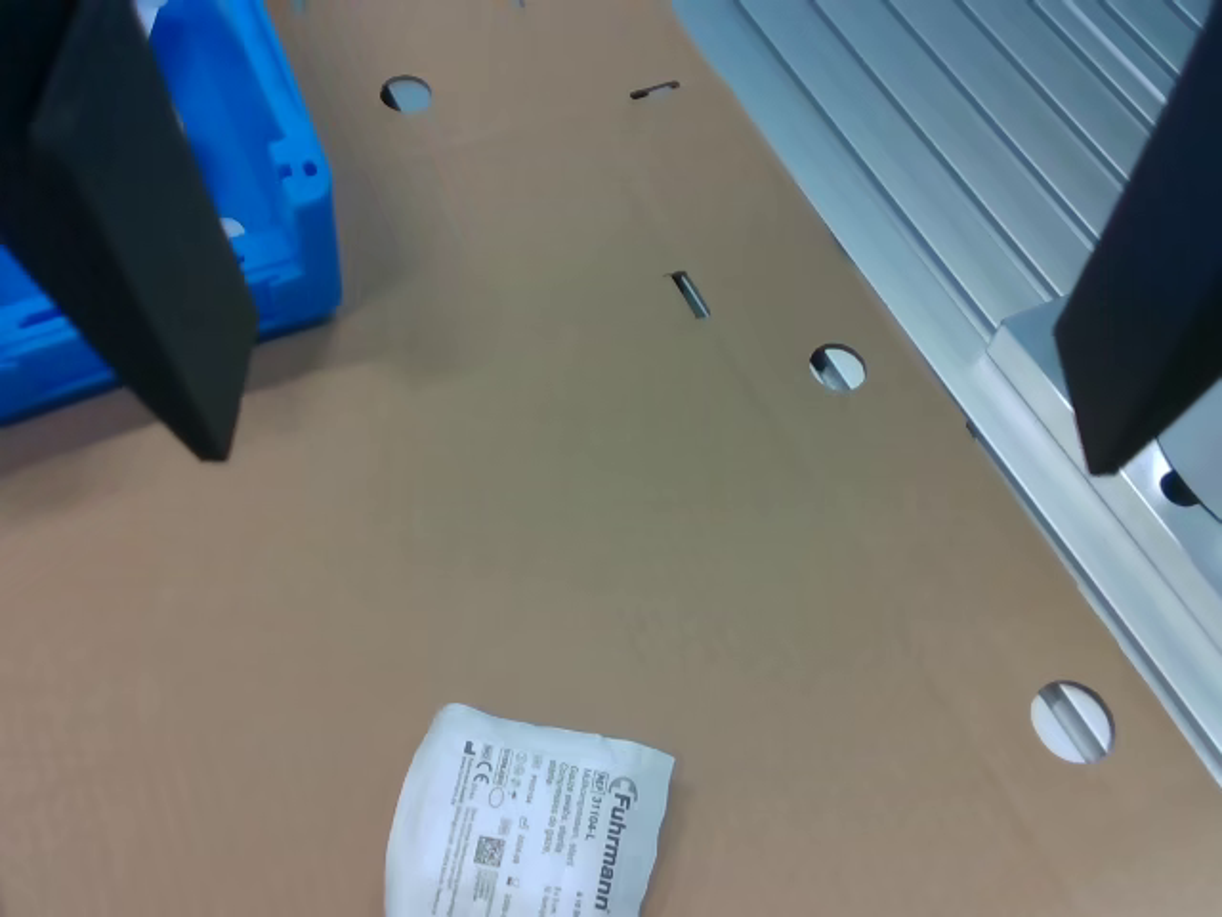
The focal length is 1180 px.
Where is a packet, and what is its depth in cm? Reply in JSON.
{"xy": [533, 816], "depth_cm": 37.6}
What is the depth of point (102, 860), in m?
0.385
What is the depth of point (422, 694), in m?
0.424
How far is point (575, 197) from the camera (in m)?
0.555
